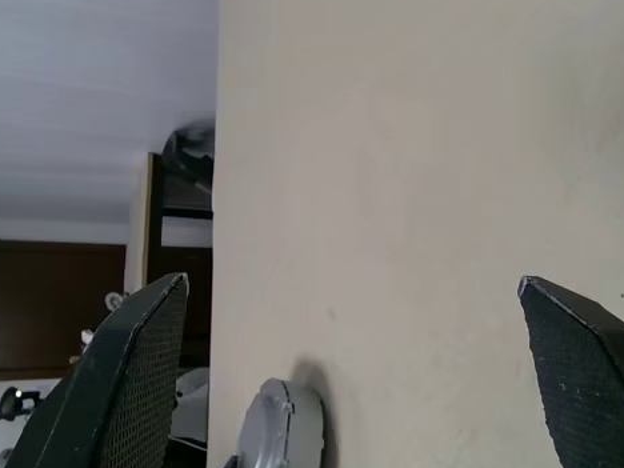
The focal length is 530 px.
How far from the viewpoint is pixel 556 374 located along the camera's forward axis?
0.091m

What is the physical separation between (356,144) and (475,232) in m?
0.121

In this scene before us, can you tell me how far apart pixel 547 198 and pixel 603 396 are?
115 millimetres

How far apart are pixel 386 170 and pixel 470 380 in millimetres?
117

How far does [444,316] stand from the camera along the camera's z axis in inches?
8.99

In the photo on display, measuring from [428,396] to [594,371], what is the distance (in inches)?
6.55

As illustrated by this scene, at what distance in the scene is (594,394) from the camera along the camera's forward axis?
0.262 feet

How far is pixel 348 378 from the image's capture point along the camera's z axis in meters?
0.309

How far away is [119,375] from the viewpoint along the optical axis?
7.0cm

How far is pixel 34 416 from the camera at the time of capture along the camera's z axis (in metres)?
0.068

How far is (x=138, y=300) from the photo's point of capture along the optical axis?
0.091 metres

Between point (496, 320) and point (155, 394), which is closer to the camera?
point (155, 394)

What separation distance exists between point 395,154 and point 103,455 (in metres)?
0.231

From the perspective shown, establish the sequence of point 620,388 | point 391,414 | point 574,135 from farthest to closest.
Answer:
point 391,414
point 574,135
point 620,388

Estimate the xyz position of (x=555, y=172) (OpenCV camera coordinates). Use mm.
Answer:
(81, -21, 177)

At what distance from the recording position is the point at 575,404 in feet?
0.281

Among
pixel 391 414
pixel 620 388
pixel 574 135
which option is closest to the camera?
pixel 620 388

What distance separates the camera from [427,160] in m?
0.246

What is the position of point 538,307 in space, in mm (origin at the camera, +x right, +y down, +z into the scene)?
(41, 13, 98)

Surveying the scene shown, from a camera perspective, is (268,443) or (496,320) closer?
(496,320)

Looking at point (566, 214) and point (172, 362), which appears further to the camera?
point (566, 214)

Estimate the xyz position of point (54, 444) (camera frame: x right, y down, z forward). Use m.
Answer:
(-0.031, 0.025, 0.063)

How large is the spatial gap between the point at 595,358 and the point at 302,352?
307 millimetres
